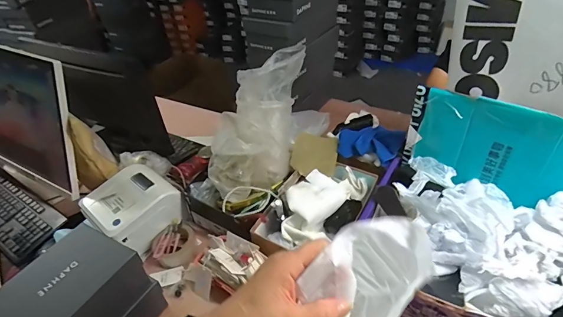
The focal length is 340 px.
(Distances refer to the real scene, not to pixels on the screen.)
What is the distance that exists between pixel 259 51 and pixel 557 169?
808 millimetres

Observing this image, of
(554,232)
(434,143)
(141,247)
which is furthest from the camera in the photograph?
(141,247)

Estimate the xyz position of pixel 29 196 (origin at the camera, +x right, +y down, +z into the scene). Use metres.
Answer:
(-0.700, 0.106, 0.949)

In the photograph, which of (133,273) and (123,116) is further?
(123,116)

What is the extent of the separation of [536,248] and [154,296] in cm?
69.7

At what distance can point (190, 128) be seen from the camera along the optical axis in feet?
3.920

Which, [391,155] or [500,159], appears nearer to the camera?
[500,159]

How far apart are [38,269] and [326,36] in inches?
37.73

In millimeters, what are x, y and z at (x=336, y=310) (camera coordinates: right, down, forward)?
(46, 127, 286)

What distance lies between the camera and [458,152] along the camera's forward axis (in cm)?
71.4

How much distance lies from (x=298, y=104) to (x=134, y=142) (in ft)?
1.885

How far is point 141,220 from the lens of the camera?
0.776m

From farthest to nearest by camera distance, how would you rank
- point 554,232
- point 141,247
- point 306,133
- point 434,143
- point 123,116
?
point 123,116 > point 306,133 > point 141,247 > point 434,143 > point 554,232

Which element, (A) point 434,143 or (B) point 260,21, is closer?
(A) point 434,143

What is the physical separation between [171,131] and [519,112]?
950 mm

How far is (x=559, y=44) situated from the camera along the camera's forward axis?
528 mm

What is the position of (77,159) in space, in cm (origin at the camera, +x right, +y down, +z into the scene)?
(-52.7, 0.2, 88.3)

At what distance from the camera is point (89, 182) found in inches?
35.70

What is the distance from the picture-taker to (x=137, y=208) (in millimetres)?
788

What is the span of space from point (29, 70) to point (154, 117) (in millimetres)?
349

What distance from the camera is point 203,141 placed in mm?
1183

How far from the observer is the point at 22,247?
836mm

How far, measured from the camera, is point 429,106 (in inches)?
27.84
